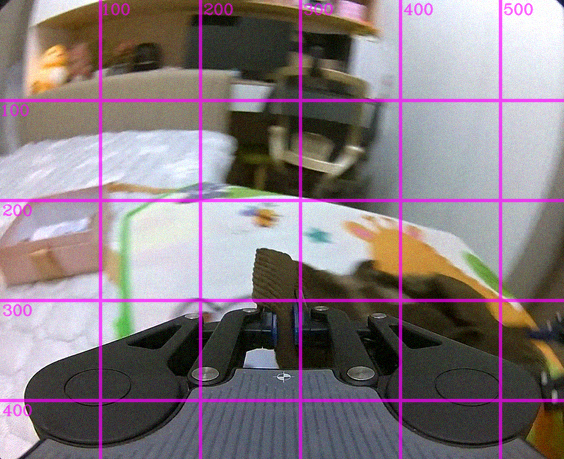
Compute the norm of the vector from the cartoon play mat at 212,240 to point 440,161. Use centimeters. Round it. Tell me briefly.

It comes to 108 centimetres.

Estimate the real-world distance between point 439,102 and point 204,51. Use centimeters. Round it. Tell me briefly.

I'd say 142 centimetres.

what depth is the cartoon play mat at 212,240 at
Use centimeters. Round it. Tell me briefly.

It's 38 centimetres away.

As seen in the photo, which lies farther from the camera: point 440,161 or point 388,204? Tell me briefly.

Point 388,204 is the more distant one.

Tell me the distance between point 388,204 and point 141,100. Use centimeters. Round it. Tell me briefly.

Estimated: 154 centimetres.

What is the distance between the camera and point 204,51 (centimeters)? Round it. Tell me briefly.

It's roughly 136 centimetres from the lens.

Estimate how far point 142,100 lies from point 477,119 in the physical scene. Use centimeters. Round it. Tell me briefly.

approx 160 centimetres

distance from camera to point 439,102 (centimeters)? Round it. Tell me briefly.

Depth: 94 centimetres.

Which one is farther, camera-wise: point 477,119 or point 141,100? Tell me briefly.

It's point 141,100.

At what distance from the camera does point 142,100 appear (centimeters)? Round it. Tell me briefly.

It's roughly 116 centimetres from the lens.

